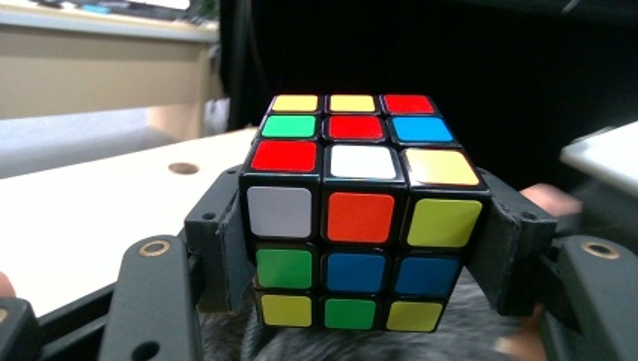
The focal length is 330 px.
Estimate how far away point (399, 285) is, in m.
0.10
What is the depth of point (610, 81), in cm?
87.5
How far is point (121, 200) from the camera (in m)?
0.40
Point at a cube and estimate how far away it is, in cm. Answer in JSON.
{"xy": [361, 218], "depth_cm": 8.5}
